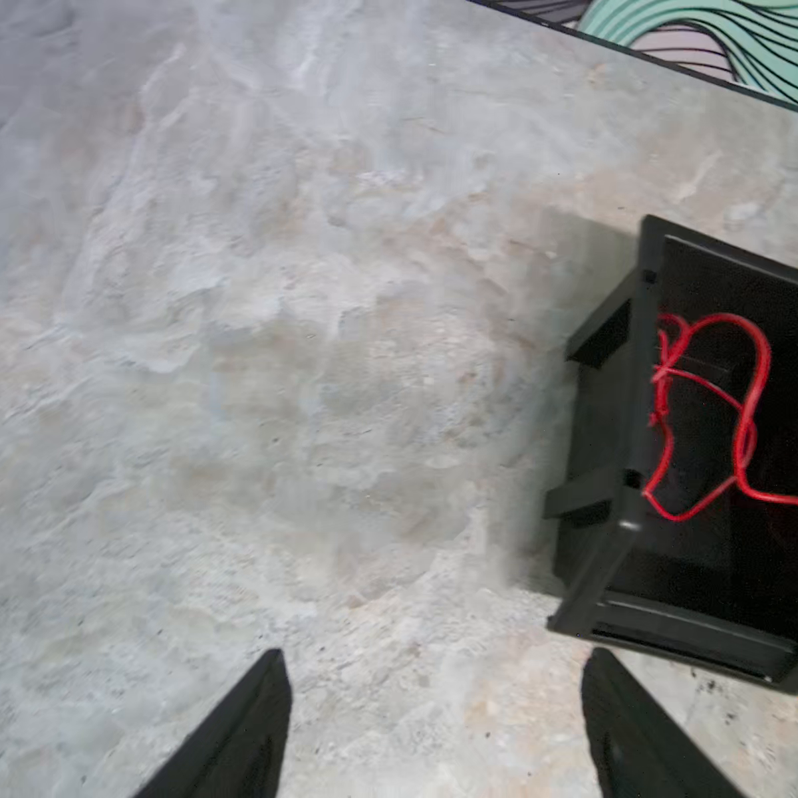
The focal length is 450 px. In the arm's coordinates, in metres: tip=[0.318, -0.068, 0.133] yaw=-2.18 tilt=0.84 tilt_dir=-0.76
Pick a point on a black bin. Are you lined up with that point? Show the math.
Black bin: at (721, 591)
Where the gripper would land if it went straight down: (387, 626)
Gap right in the image ≈ 0.178 m
Gap up in the image ≈ 0.013 m
Image right, in the arm's axes = (cos(yaw), sin(yaw)) = (cos(-2.18), sin(-2.18)) = (-0.572, -0.820)
Image up, in the arm's axes = (-sin(yaw), cos(yaw)) = (0.820, -0.572)
Move = gap right × image right + gap up × image up = 0.178 × (-0.572, -0.820) + 0.013 × (0.820, -0.572) = (-0.091, -0.153) m
Target = tip + move = (0.318, -0.068) + (-0.091, -0.153) = (0.227, -0.221) m
Length of the move = √((-0.091)² + (-0.153)²) = 0.178 m
Lined up (within 0.02 m)? 0.178 ≥ 0.02, so no
